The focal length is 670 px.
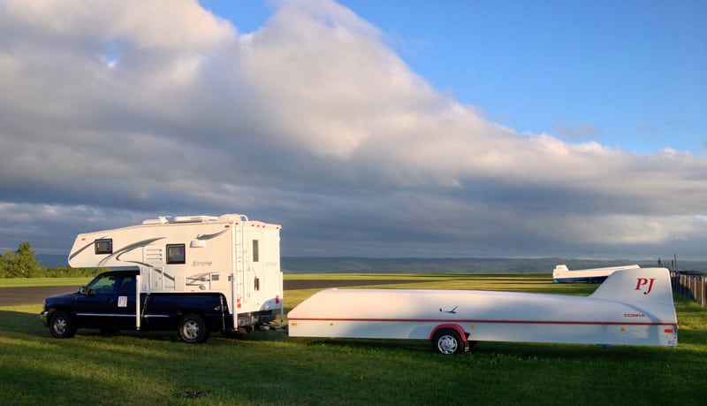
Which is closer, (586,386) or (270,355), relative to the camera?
(586,386)

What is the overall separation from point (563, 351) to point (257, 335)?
27.0ft

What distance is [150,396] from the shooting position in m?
10.2

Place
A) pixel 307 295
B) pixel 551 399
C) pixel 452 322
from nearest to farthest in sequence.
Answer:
pixel 551 399 → pixel 452 322 → pixel 307 295

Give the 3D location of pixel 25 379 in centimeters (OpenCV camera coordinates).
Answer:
(-567, 304, 1159)

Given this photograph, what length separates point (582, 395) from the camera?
410 inches

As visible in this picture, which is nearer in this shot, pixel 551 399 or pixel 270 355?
pixel 551 399

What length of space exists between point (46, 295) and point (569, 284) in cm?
4374

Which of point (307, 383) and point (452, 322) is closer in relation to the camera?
point (307, 383)

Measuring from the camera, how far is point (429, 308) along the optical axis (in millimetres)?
15055

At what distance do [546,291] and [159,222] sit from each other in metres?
33.4

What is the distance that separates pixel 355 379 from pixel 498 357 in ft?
13.0

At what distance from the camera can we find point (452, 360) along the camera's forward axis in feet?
45.8

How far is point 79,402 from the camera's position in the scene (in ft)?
32.2

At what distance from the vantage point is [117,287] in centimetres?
1781

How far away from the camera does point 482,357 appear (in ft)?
46.9

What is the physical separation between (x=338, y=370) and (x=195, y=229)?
21.6 ft

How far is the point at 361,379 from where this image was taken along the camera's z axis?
11.8m

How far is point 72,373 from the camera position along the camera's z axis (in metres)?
12.1

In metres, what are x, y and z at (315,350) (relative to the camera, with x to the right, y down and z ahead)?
(-0.89, 3.42, 15.55)

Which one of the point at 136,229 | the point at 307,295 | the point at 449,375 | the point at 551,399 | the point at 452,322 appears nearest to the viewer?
the point at 551,399

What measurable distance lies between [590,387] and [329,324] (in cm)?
648

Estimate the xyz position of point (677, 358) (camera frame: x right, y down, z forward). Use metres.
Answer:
(6.91, 3.32, 14.32)
